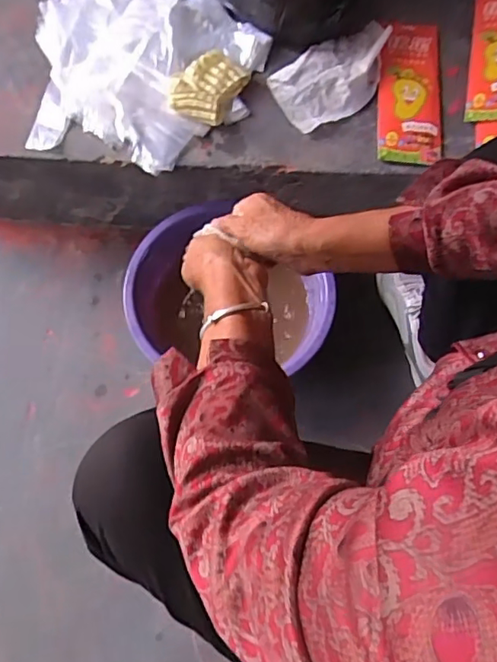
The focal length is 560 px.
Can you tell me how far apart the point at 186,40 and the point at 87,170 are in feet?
0.80

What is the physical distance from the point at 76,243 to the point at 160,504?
0.61 meters

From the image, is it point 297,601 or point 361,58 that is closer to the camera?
point 297,601

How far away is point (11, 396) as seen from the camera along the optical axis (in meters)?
0.83

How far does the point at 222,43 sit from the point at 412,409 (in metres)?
0.69

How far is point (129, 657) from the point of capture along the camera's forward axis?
2.421 feet

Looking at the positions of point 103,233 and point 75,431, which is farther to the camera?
point 103,233

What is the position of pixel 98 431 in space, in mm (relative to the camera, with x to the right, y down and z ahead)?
(-221, 149, 820)

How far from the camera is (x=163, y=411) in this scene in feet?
1.27

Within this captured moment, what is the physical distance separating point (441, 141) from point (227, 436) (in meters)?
0.66

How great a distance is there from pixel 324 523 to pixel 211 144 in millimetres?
662

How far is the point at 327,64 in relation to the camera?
2.797ft

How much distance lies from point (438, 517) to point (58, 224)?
0.86 m

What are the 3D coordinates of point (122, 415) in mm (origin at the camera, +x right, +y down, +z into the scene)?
(-188, 125, 826)

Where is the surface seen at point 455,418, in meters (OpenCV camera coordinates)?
(0.089, 0.038, 0.242)

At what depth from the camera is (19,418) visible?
823 millimetres

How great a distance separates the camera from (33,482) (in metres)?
0.79

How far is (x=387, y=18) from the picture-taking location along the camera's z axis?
870mm

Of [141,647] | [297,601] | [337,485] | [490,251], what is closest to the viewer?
[297,601]

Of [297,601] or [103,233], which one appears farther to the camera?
[103,233]

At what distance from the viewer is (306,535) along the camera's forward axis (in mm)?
241

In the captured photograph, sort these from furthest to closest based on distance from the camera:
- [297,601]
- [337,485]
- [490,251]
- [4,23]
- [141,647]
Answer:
[4,23] > [141,647] > [490,251] > [337,485] > [297,601]

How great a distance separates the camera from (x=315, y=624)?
20.6 cm
